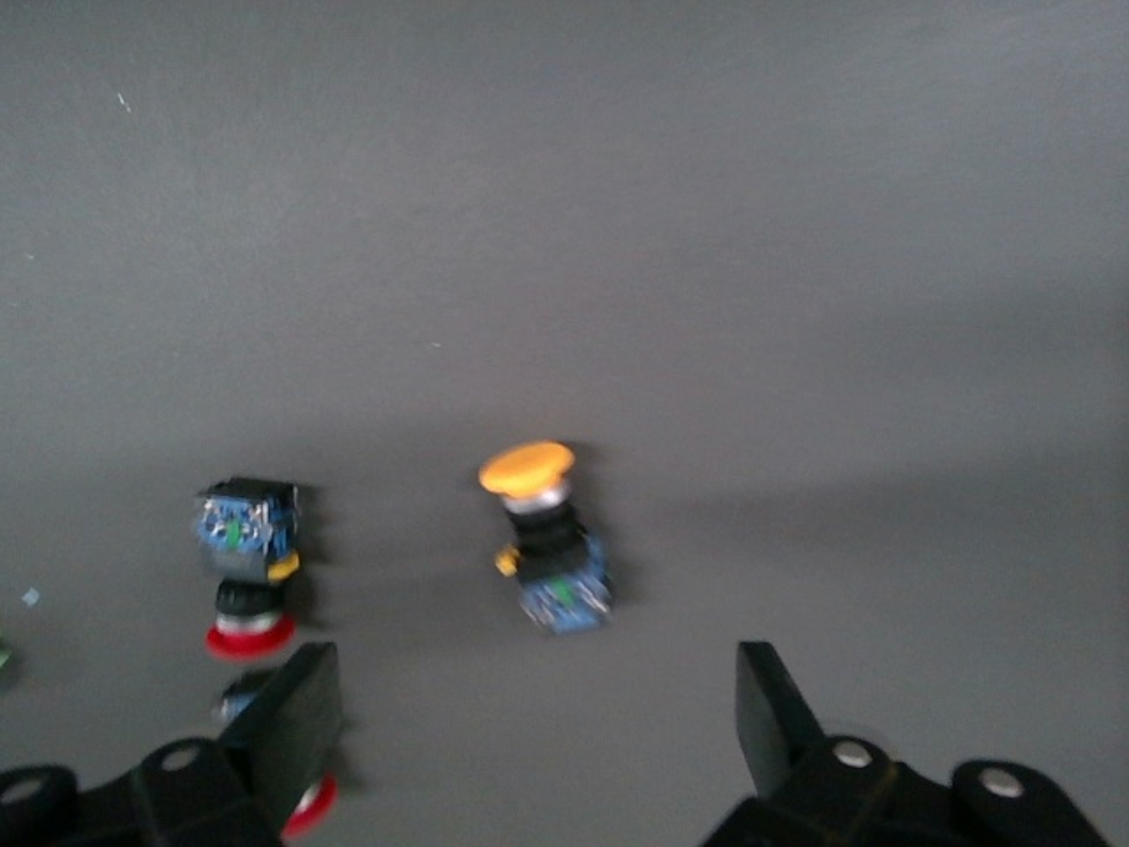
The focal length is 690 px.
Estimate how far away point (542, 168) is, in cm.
27.4
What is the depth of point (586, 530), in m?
0.308
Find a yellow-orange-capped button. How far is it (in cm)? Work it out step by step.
Position in the image: (523, 472)
Endpoints: (487, 488), (570, 450)
Span in the image = √((570 - 487)² + (488 - 450)²) = 91 px
Actual span ≈ 3.9 cm
Distance = focal length × actual span / span in the image = 690 × 3.9 / 91 = 29.6 cm
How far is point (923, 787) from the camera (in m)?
0.103
